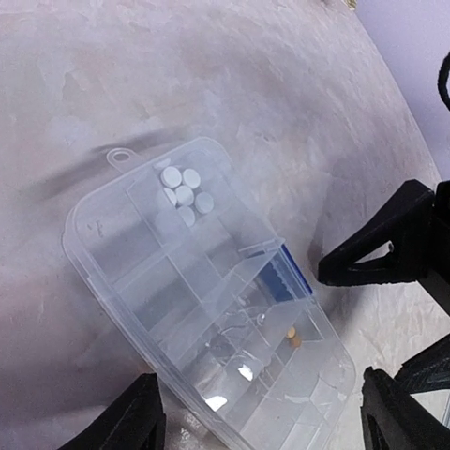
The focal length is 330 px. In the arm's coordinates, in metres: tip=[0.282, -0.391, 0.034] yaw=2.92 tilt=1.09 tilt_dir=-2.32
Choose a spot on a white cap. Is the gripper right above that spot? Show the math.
White cap: pixel (170, 175)
Going straight down, the gripper lands at: (211, 385)
Error right in the picture: about -0.024 m
Error up in the picture: about 0.079 m
Picture right, in the arm's axes = (cos(yaw), sin(yaw)) = (cos(2.92), sin(2.92)) = (-0.976, 0.220)
Picture up, in the arm's axes = (-sin(yaw), cos(yaw)) = (-0.220, -0.976)
Move = error right * picture right + error up * picture up = -0.024 * (-0.976, 0.220) + 0.079 * (-0.220, -0.976) = (0.006, -0.082) m
Target = tip + move = (0.282, -0.391) + (0.006, -0.082) = (0.288, -0.473) m
Distance to move = sqrt(0.006^2 + (-0.082)^2) = 0.082 m
Lined up (within 0.02 m)? 0.082 >= 0.02, so no
